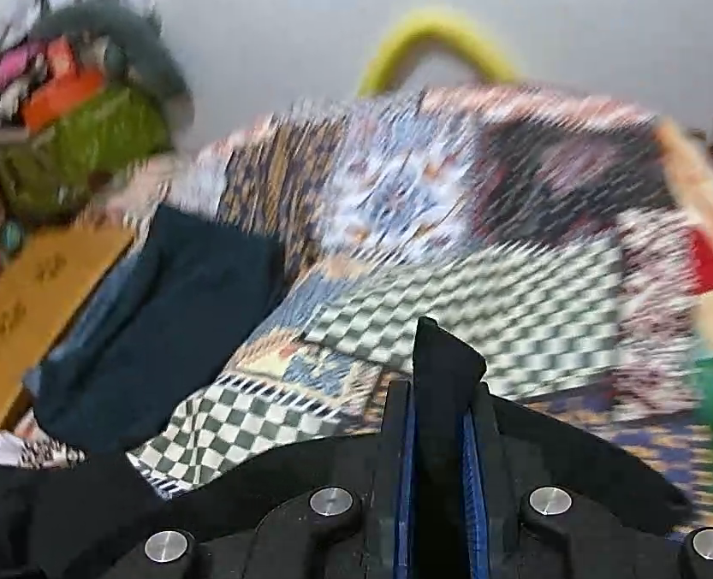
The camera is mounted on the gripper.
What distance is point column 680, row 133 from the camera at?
I'd say 24.1 inches.
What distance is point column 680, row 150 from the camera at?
I'd say 22.6 inches.
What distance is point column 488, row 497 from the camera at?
I'd say 3.1 inches.
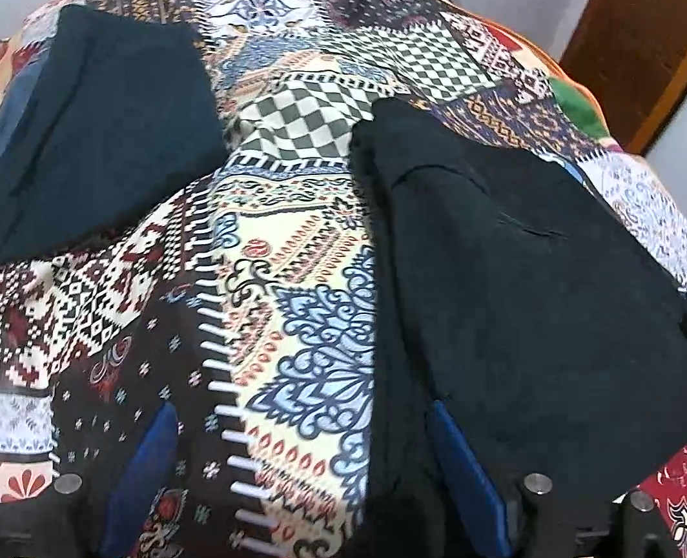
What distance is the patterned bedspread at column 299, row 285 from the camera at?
I'd say 6.8 inches.
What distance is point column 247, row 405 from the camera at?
I'd say 5.2 inches.
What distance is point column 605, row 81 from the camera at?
I'd say 63.1 inches.
